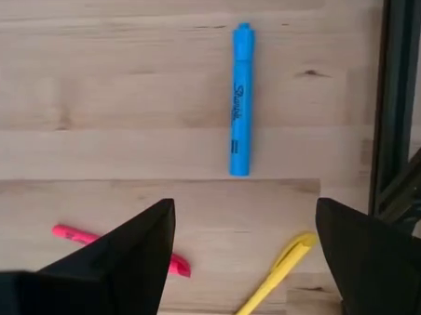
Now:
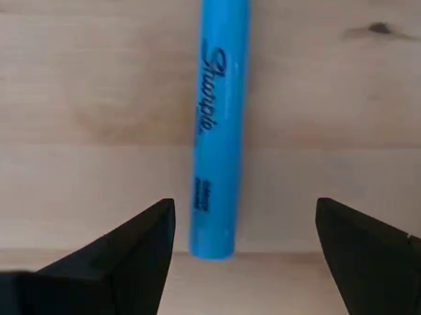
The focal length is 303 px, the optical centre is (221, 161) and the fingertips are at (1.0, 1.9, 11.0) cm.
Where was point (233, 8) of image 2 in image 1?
[246, 69]
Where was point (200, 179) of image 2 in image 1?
[233, 140]
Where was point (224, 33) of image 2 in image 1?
[242, 78]
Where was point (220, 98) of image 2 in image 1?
[241, 105]
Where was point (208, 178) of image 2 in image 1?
[237, 139]
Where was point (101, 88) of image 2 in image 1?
[187, 103]
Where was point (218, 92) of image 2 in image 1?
[240, 102]
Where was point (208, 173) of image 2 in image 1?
[237, 137]
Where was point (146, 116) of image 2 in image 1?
[208, 114]
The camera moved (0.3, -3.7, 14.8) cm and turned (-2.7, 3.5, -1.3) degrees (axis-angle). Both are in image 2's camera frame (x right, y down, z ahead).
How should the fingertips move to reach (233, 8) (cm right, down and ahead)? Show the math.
In image 1: (246, 69)
Lens distortion: small
Corrected for the turn = (246, 69) rotated by (2.7, -3.5, 1.3) degrees = (230, 54)
Parallax in y = 54 - 8 = 46 px
Pixels from centre = 54 - 161 = -107 px
Depth = (focal length · move down - pixels from centre · move ahead) / parallax = (303 · (-3.7) - (-107) · 14.8) / 46 = (-1121.1 - (-1583.6)) / 46 = 462.5 / 46 = 10.1 cm
Right of the camera = (x - centre x) · depth / focal length = (233 - 221) · 10.1 / 303 = 0.4 cm
Down from the camera = (y - centre y) · depth / focal length = (8 - 161) · 10.1 / 303 = -5.1 cm
Offset = (right, down, depth) - fingertips = (0.4, -5.1, 10.1) - (1.0, 1.9, 11.0) = (-0.6, -7.0, -0.9) cm
Is that point where the fingertips would close? no
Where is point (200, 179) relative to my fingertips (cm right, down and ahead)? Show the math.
In image 1: (233, 140)
Lens distortion: small
Corrected for the turn = (233, 140) rotated by (2.7, -3.5, 1.3) degrees = (215, 126)
Parallax in y = 126 - 179 = -53 px
Pixels from centre = 126 - 161 = -35 px
Depth = (focal length · move down - pixels from centre · move ahead) / parallax = (303 · (-3.7) - (-35) · 14.8) / (-53) = (-1121.1 - (-518)) / (-53) = -603.1 / (-53) = 11.4 cm
Right of the camera = (x - centre x) · depth / focal length = (200 - 221) · 11.4 / 303 = -0.8 cm
Down from the camera = (y - centre y) · depth / focal length = (179 - 161) · 11.4 / 303 = 0.7 cm
Offset = (right, down, depth) - fingertips = (-0.8, 0.7, 11.4) - (1.0, 1.9, 11.0) = (-1.8, -1.2, 0.4) cm
Is that point where the fingertips would close? maybe
